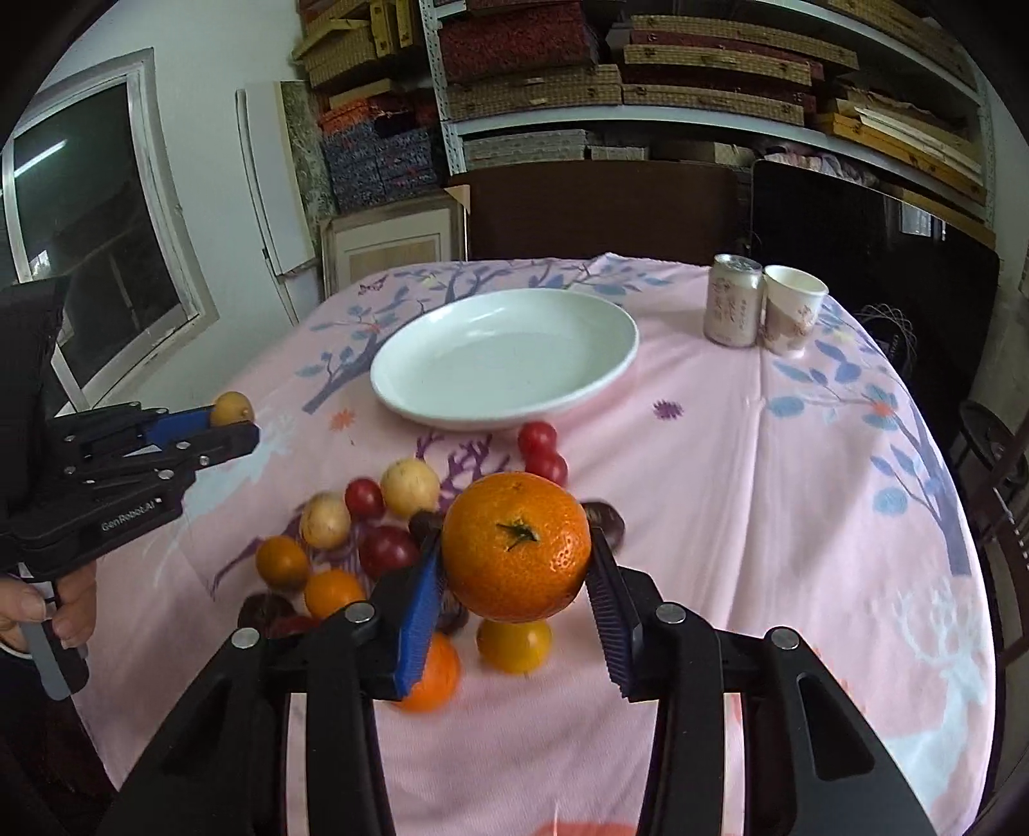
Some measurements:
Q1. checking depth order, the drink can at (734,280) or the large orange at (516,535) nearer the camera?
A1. The large orange.

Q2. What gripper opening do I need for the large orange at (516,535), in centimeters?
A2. 4.0 centimeters.

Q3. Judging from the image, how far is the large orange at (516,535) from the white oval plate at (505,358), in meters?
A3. 0.311 meters.

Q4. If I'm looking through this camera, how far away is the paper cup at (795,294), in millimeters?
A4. 295 millimeters.

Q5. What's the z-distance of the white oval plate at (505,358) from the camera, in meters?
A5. 0.390 meters.

